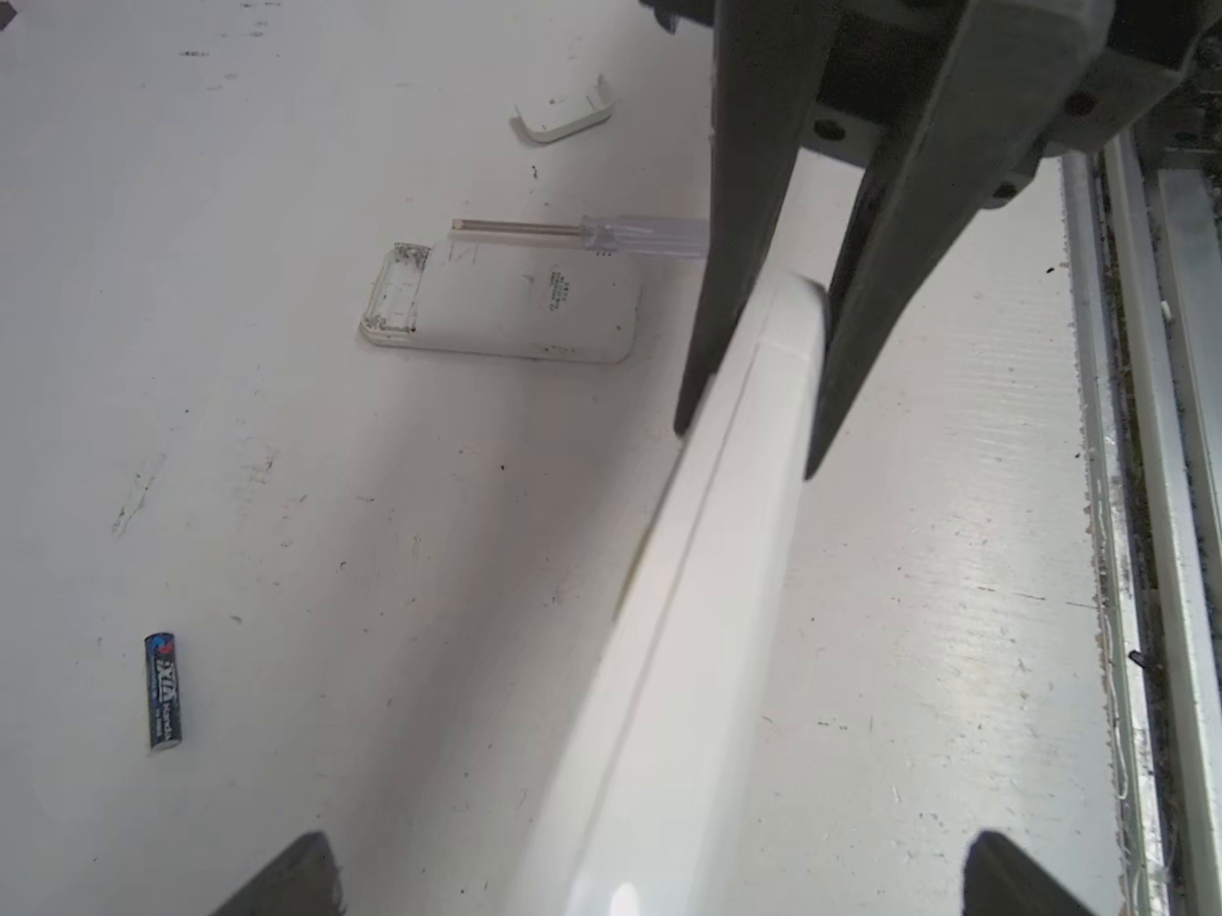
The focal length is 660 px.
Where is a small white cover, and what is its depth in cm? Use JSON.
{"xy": [564, 114], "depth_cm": 38.4}
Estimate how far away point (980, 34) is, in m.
0.097
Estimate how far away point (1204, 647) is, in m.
0.241
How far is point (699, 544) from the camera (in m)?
0.083
